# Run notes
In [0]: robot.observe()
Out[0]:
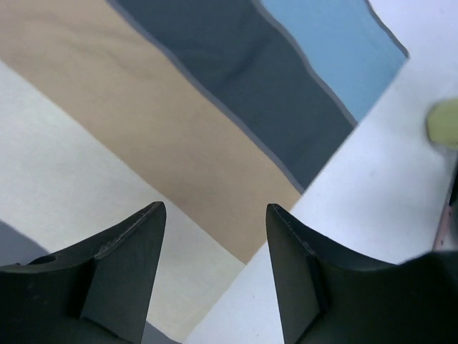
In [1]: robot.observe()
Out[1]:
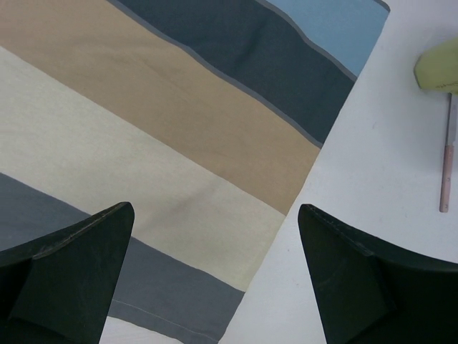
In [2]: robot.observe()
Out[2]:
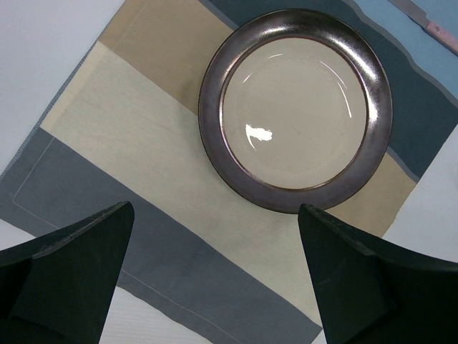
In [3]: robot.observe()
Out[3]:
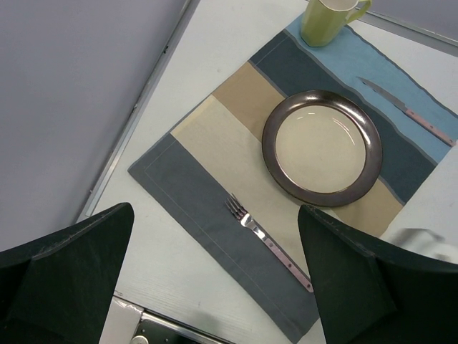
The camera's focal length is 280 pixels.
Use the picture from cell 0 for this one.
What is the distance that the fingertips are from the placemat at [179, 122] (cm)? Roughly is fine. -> 15
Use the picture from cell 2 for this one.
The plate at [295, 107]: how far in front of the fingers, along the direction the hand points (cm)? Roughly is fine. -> 18
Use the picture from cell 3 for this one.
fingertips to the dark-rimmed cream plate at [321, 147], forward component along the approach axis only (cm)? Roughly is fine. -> 29
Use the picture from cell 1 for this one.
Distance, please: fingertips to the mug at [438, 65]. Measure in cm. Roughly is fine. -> 43
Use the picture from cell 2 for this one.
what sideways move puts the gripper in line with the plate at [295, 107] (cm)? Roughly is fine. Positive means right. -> 8
